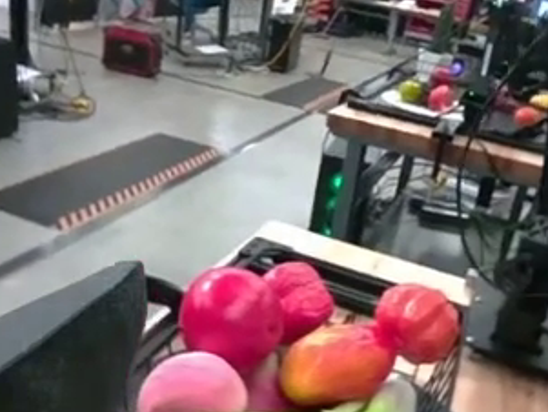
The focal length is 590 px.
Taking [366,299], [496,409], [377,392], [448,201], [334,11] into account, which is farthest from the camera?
[334,11]

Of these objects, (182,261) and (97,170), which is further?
(97,170)

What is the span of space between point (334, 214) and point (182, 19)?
4.231 m

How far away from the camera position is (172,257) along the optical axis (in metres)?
2.556

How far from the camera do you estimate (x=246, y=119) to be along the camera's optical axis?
4.531 meters

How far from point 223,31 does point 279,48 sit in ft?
1.866

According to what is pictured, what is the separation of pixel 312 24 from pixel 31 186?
11.426 ft

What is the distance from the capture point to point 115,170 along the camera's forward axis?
3.346 m

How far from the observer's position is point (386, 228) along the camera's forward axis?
102.07 inches

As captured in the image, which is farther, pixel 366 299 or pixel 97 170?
pixel 97 170

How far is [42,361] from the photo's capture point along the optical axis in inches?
3.00

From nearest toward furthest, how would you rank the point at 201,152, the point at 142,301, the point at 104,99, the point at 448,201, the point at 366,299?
the point at 142,301 → the point at 366,299 → the point at 448,201 → the point at 201,152 → the point at 104,99

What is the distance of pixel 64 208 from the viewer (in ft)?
9.352

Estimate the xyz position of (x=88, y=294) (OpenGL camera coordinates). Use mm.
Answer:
(-27, -13, -91)

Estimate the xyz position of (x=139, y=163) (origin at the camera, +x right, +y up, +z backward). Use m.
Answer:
(-0.768, 0.249, -3.471)

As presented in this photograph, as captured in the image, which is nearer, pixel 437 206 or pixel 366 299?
pixel 366 299

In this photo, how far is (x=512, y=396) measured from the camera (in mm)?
641

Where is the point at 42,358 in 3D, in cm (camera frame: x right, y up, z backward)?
(-2.9, -1.9, -7.6)

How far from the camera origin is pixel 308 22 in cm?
564.1

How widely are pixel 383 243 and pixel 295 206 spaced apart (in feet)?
2.667

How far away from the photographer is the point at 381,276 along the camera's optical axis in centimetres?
82.4

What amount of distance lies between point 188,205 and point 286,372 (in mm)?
2619

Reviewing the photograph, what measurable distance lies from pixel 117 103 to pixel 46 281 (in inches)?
98.37
